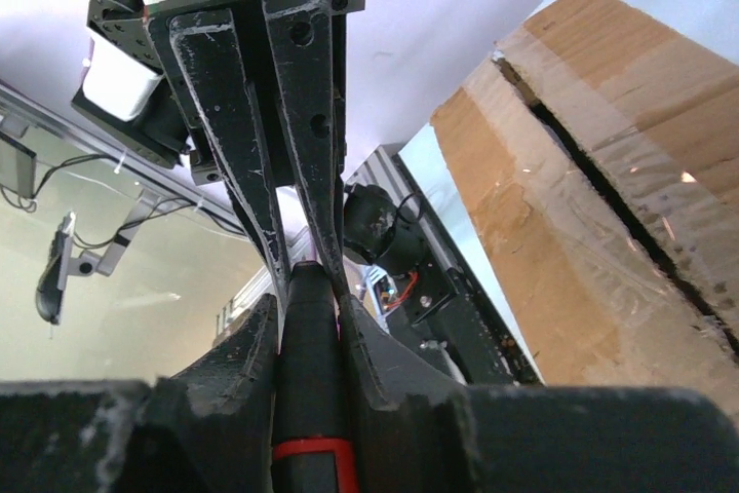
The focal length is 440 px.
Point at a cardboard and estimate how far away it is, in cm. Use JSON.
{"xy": [613, 329], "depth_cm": 17.4}
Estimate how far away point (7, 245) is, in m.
0.92
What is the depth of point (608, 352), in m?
0.17
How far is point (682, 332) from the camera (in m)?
0.15
